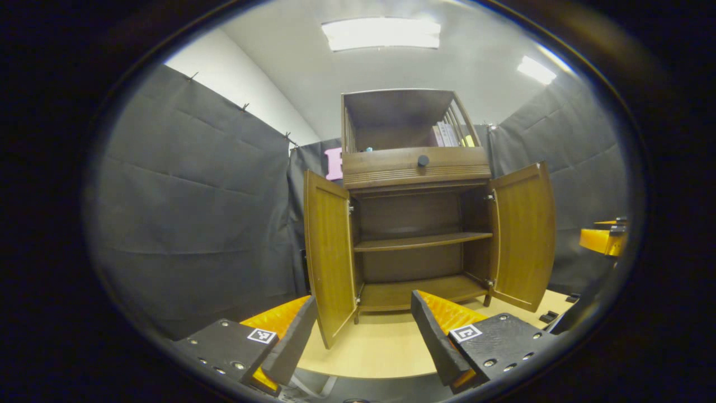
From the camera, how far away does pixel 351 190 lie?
26.01 inches

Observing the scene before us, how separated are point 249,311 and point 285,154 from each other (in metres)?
1.551

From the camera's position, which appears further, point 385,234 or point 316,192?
point 385,234

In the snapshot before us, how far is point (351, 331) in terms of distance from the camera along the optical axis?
47.4 cm

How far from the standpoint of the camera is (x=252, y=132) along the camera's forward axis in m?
1.145

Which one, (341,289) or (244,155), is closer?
(341,289)

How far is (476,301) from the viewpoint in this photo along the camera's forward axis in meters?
0.517

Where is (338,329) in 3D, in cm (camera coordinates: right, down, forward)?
(-5.3, 42.2, 41.3)

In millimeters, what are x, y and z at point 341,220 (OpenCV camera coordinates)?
(-47, 56, 558)

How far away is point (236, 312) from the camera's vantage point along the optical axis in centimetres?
68.6

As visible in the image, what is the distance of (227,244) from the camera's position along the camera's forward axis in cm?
81.1

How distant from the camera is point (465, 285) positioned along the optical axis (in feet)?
1.938

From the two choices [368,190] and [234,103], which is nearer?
[368,190]

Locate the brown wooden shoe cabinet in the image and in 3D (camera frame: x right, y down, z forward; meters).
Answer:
(417,168), at (0.225, -0.155, 0.624)

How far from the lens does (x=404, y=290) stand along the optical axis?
677mm

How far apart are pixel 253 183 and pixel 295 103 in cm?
211.3

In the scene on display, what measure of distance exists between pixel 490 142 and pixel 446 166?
96.7 cm

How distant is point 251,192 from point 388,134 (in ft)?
3.342
